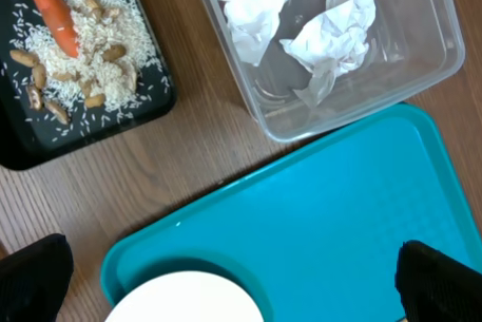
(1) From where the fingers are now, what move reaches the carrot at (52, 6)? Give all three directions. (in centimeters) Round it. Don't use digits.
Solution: seventeen centimetres left, four centimetres up, twenty-seven centimetres forward
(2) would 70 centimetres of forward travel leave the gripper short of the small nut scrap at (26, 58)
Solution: no
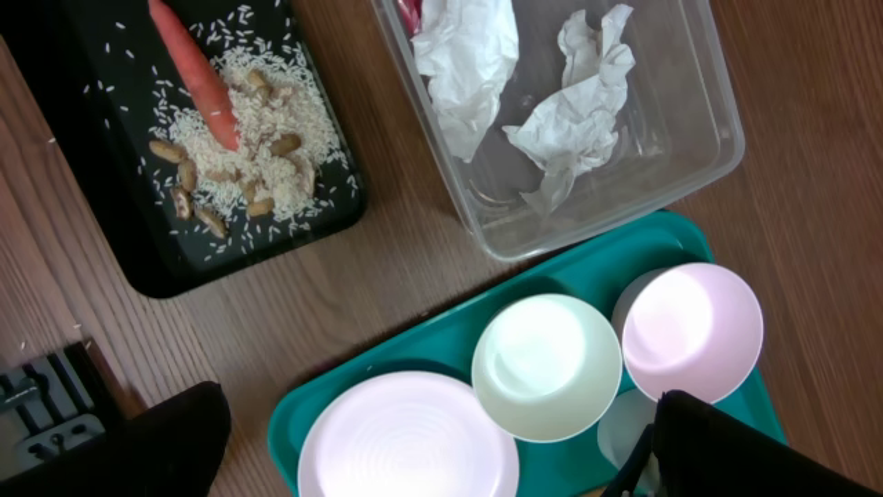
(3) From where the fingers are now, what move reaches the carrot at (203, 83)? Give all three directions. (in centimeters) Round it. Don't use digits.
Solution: seventeen centimetres left, four centimetres up, twenty-seven centimetres forward
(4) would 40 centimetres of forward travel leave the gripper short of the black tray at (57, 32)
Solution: no
